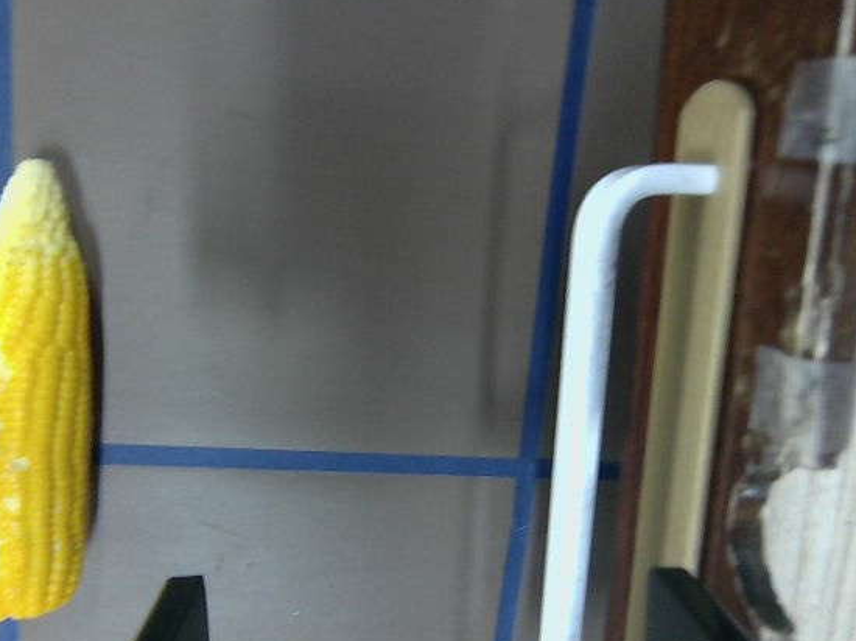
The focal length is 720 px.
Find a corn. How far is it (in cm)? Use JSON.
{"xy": [17, 422], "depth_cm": 27.4}
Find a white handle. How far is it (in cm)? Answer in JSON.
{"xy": [587, 422], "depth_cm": 19.3}
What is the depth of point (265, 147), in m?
0.31
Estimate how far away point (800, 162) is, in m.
0.15
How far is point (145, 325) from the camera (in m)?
0.32
